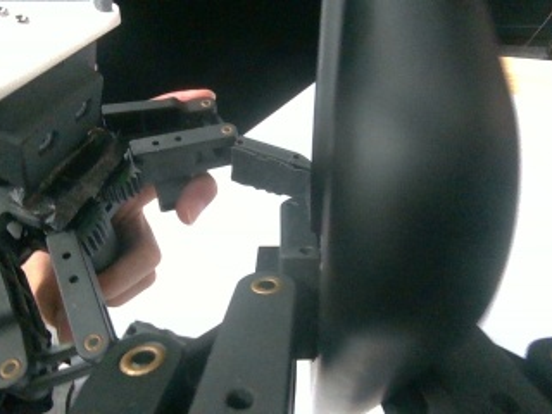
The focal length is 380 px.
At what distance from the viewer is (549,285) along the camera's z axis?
0.235 metres

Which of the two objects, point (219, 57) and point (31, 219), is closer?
point (31, 219)

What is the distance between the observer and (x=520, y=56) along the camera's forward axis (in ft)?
4.640

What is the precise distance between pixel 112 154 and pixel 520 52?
66.94 inches

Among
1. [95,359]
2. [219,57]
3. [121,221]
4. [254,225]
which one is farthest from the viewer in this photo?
[219,57]

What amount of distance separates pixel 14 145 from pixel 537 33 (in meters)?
1.681

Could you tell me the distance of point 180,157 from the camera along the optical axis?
0.559 ft

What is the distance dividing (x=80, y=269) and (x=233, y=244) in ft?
0.844

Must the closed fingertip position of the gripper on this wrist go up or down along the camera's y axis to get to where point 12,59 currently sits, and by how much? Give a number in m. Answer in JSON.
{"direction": "up", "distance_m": 0.053}

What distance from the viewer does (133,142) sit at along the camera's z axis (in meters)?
0.167

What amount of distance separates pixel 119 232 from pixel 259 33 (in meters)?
1.101

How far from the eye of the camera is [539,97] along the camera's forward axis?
1.180 ft

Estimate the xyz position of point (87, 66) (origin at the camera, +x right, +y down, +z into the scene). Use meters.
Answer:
(-0.073, -0.054, 0.145)

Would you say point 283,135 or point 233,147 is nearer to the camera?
point 233,147

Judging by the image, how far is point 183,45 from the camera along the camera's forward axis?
1.004 metres

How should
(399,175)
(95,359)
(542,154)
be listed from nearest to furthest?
(399,175), (95,359), (542,154)

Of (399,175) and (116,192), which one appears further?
(116,192)

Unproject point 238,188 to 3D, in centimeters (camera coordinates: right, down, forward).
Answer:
(-4.4, -2.2, 44.8)

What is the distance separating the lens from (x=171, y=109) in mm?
187

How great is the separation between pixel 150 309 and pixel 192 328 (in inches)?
2.42

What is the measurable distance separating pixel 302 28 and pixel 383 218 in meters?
1.339

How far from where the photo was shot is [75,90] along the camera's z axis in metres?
0.144

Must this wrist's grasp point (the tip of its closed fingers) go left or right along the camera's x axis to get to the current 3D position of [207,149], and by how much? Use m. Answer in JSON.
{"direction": "left", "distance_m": 0.042}

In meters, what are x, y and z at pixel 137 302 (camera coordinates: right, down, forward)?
(-0.139, 0.096, 0.377)

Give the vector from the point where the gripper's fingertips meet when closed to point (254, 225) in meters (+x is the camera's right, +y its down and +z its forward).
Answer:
(-0.032, 0.012, 0.278)

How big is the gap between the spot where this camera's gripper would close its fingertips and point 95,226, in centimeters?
8.9

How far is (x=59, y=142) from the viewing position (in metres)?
0.148
